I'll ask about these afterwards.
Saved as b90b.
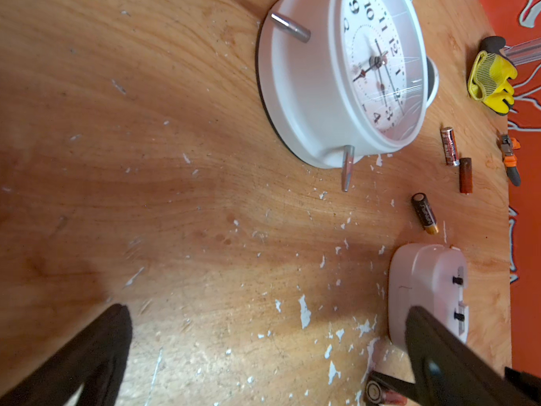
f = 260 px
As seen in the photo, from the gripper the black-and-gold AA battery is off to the right.
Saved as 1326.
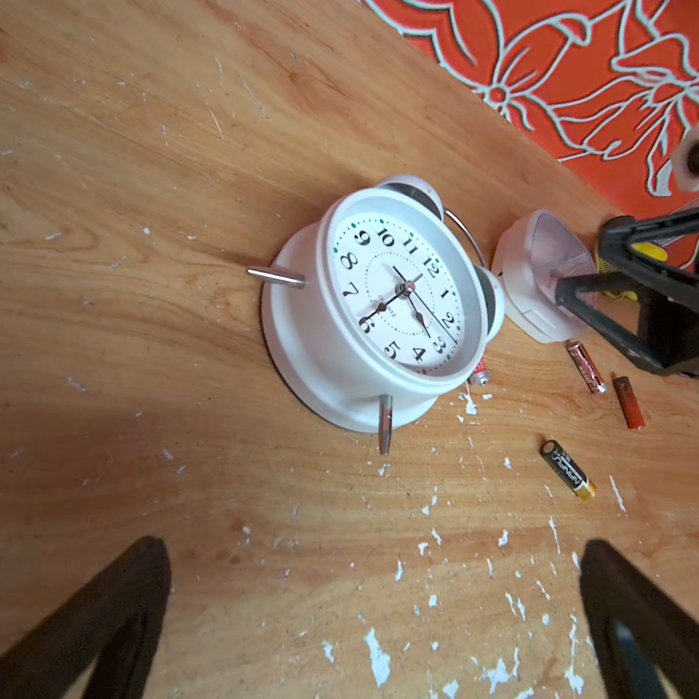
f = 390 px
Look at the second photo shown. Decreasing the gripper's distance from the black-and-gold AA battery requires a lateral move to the right.
